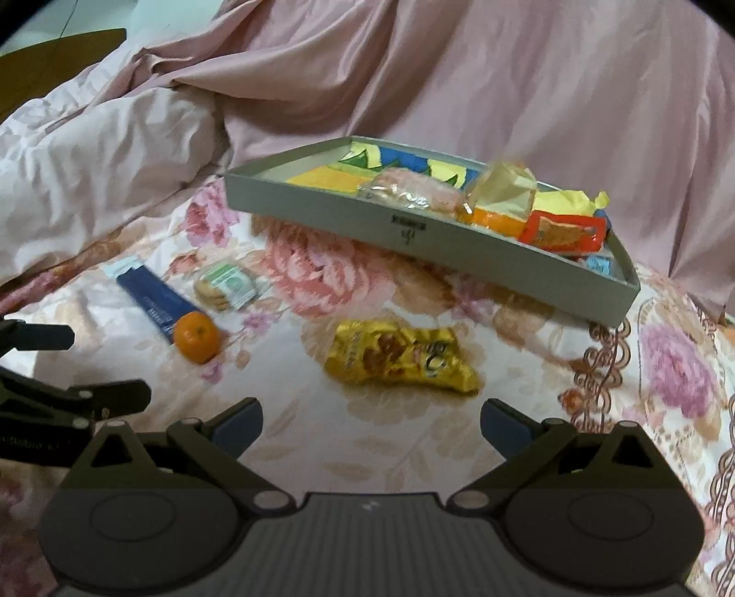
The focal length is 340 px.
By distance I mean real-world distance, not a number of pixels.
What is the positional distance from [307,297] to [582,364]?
0.754ft

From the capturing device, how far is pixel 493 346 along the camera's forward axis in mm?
252

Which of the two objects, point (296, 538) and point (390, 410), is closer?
point (296, 538)

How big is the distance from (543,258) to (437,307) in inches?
3.91

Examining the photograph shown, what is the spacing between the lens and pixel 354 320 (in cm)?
26.9

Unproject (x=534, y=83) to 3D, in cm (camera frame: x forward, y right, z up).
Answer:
(37.4, 24.3, 34.9)

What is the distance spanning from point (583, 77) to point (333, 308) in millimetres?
477

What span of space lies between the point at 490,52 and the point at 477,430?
555 mm

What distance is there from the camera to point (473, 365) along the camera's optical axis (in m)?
0.24

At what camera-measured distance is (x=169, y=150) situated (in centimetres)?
35.4

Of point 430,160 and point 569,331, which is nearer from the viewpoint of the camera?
point 569,331

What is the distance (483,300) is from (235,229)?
269 millimetres

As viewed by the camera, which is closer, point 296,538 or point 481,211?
point 296,538

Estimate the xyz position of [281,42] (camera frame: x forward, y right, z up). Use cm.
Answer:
(40.6, -14.8, 45.4)

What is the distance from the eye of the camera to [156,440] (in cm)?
7.3

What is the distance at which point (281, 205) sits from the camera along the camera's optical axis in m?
0.26

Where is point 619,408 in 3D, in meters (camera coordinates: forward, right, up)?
(0.200, 0.187, -0.068)

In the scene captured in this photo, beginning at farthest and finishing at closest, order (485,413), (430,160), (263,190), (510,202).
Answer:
(430,160)
(263,190)
(510,202)
(485,413)

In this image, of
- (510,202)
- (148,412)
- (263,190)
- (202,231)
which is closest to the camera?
(148,412)

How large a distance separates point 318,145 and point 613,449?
42.7cm

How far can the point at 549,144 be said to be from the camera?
1.363ft

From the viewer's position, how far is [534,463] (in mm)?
65

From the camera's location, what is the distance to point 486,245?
203 millimetres
